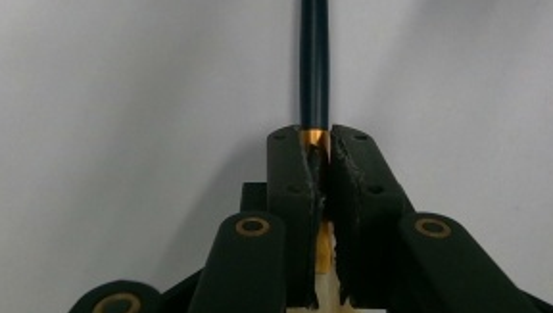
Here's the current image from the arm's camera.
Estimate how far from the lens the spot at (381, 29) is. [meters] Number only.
0.116

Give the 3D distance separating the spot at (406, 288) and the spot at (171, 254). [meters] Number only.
0.064

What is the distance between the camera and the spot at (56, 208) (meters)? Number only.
0.109

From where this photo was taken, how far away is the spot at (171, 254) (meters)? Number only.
0.109

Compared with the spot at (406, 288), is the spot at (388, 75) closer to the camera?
No.

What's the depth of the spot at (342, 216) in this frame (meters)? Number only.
0.081

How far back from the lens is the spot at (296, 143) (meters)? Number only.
0.091

